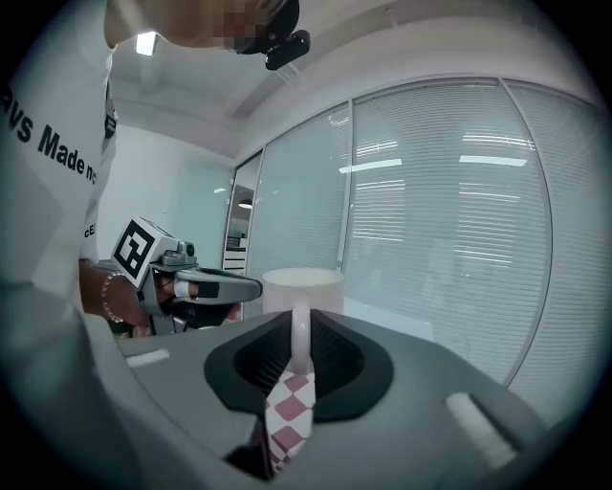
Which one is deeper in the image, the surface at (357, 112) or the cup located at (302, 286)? The surface at (357, 112).
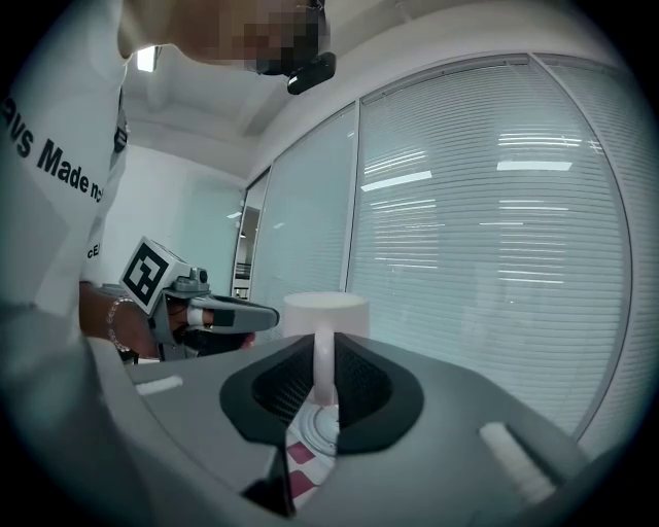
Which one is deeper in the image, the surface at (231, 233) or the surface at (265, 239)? The surface at (231, 233).
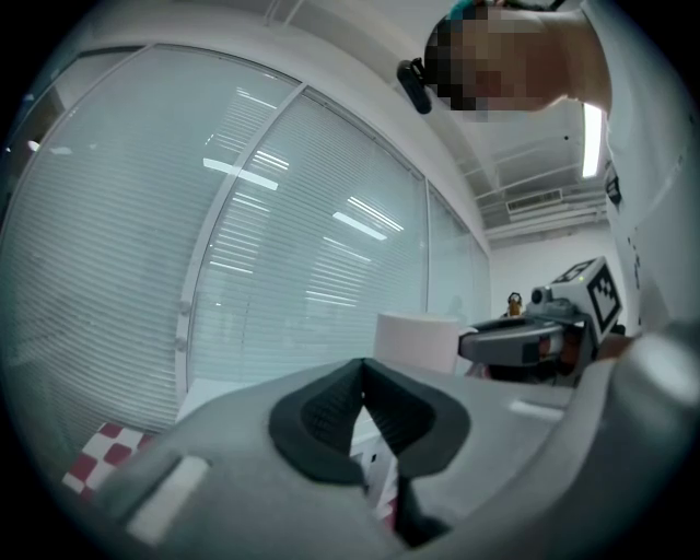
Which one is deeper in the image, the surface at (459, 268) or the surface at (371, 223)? The surface at (459, 268).
